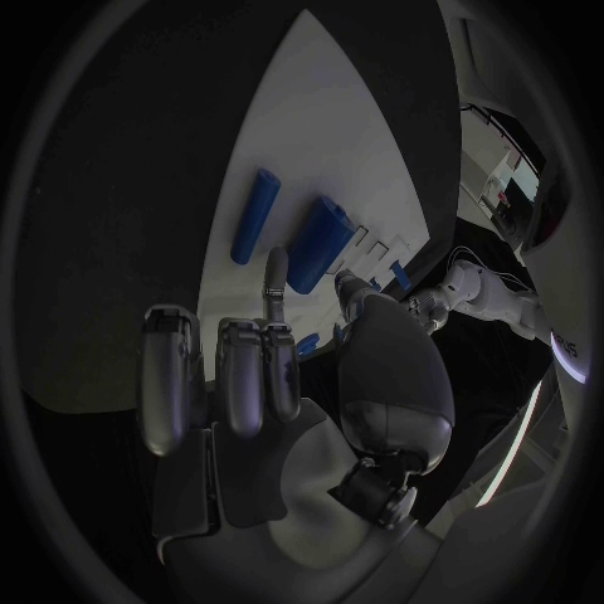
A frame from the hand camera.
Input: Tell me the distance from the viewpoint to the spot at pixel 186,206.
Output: ~80 millimetres.
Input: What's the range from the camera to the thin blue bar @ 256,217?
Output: ~86 millimetres.
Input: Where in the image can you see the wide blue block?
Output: 322,242
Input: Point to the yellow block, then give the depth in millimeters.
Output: Not visible.
